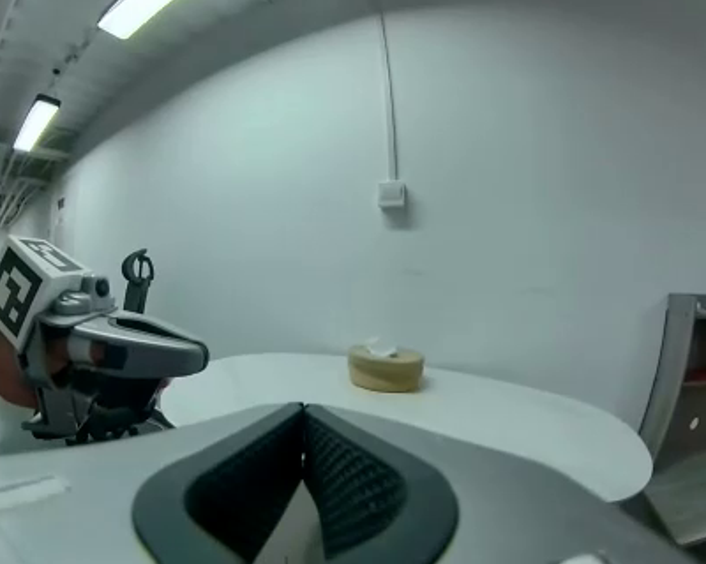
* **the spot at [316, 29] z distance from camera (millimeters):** 959
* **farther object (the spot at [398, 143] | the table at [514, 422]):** spot at [398, 143]
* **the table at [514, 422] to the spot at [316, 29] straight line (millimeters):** 1655
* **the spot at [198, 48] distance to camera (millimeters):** 1178
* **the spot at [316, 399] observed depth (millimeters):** 666
